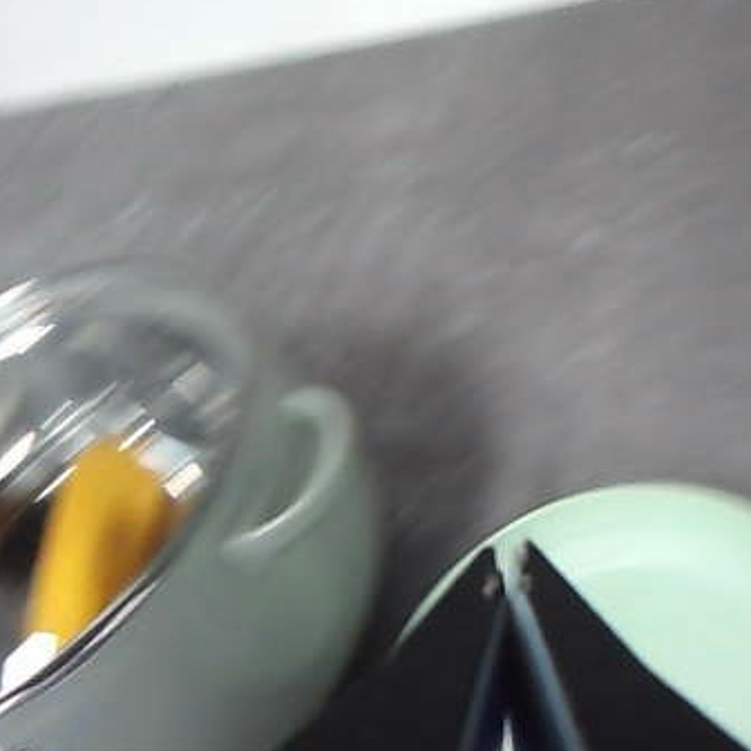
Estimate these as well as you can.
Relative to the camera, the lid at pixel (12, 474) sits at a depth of fifty centimetres.
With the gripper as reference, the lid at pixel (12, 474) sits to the left.
